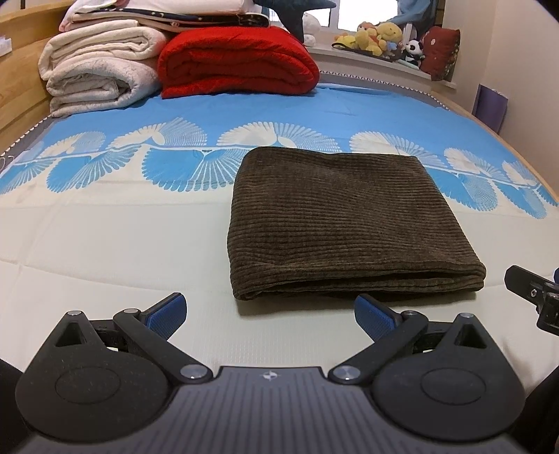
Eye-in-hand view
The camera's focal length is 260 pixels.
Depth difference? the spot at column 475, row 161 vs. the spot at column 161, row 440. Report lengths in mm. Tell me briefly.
The gap is 580 millimeters.

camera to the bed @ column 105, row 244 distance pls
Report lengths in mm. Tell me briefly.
About 327 millimeters.

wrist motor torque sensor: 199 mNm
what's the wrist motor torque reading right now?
199 mNm

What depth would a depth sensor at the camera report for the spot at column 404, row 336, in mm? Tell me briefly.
About 75 millimeters from the camera.

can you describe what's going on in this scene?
a folded dark brown fabric item sits in the middle of a bed covered with a white and blue patterned sheet. more folded bedding, including a red one, is stacked at the far end, with soft toys on a ledge near a window. black gripper parts show along the bottom and right edges.

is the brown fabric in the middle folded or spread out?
it's folded into a neat bundle.

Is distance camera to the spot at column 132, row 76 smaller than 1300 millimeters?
Yes

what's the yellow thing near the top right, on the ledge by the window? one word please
plush

